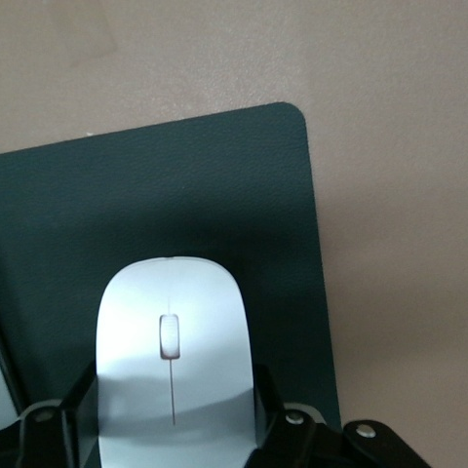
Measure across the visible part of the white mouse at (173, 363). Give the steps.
Physical span ≈ 5.6 cm
Endpoints: (96, 367), (250, 360)
Apparent span = √((250 − 96)² + (367 − 360)²) = 154 px
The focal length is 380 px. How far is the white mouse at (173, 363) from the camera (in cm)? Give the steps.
Distance from the camera = focal length × physical span ÷ apparent span = 380 × 5.6 ÷ 154 = 13.8 cm
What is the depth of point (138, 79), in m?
0.17
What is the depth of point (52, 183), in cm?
17.3
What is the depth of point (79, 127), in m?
0.17
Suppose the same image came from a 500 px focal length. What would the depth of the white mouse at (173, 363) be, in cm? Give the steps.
Distance from the camera = focal length × physical span ÷ apparent span = 500 × 5.6 ÷ 154 = 18.2 cm
